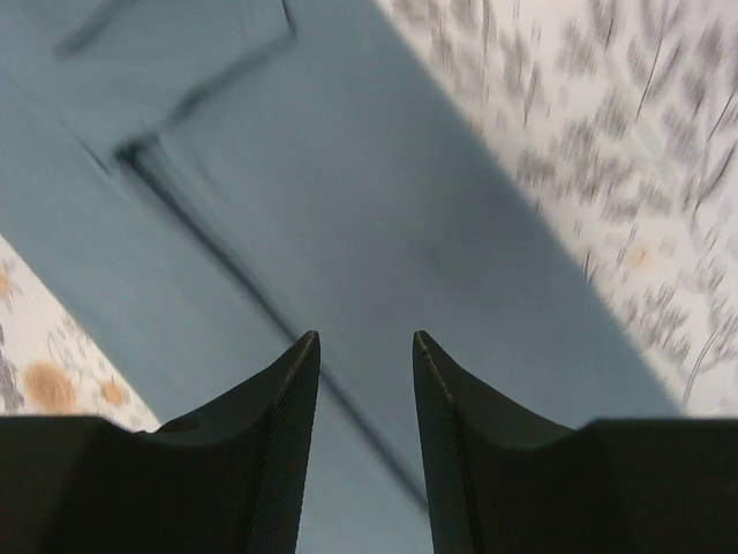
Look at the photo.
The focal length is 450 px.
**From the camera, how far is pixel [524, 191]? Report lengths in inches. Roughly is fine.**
~8 in.

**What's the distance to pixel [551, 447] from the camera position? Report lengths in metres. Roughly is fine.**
~0.04 m.

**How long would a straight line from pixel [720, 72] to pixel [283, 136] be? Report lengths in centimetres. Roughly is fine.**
~19 cm.

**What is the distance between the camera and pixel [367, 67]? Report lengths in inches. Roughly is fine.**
~8 in.

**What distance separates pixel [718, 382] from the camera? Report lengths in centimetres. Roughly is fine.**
~21 cm.

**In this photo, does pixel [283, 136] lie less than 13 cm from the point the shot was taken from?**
No.

